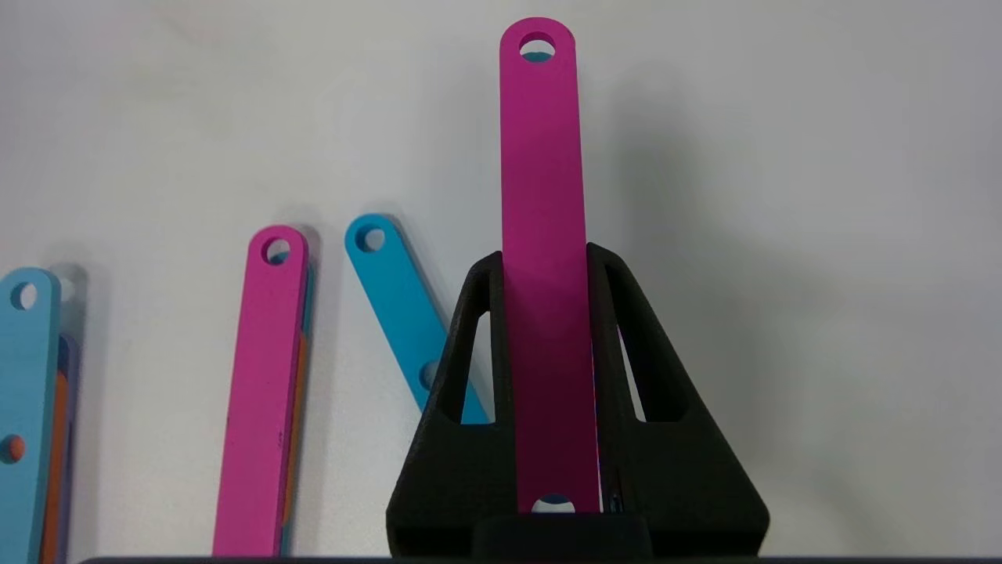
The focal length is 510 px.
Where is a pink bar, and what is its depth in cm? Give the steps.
Position in the image: (549, 259)
Opposite edges: (503, 268), (587, 263)
Apparent size = sqrt((587 - 503)^2 + (268 - 263)^2) = 84 px
Real size: about 2.0 cm
Depth = focal length * real size / apparent size = 510 * 2.0 / 84 = 12.1 cm
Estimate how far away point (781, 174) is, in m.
0.170
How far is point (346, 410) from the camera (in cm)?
16.8
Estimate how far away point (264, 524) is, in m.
0.153
